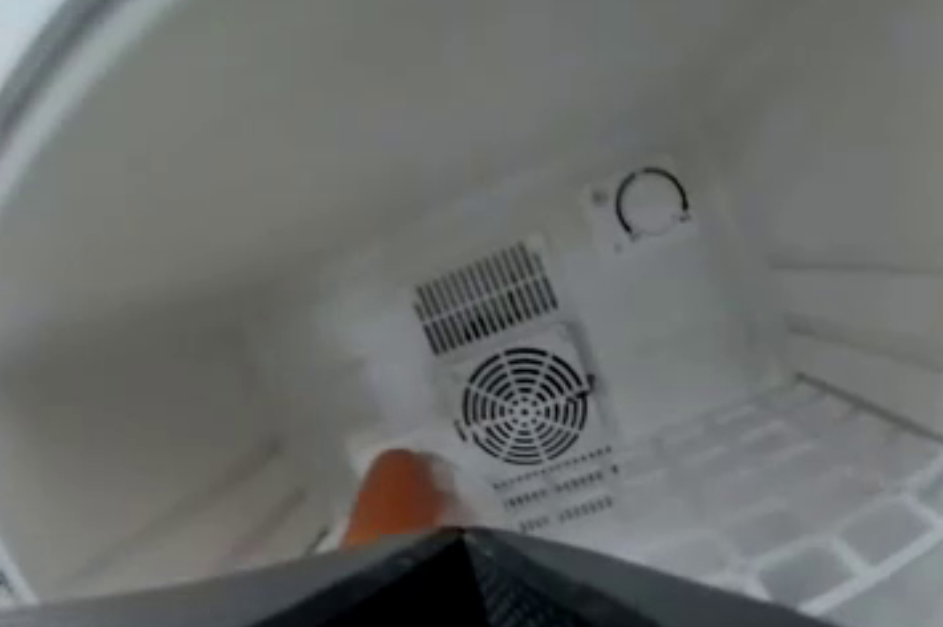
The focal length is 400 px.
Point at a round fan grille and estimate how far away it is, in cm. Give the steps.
Position in the image: (527, 407)
Edges: (472, 373), (576, 435)
Span in the image = sqrt((576 - 472)**2 + (435 - 373)**2) = 121 px
Real span ~ 7.7 cm
Depth = focal length * real span / span in the image = 400 * 7.7 / 121 = 25.5 cm
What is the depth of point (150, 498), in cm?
15.7
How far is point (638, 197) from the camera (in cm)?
22.4
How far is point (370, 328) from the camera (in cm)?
26.0
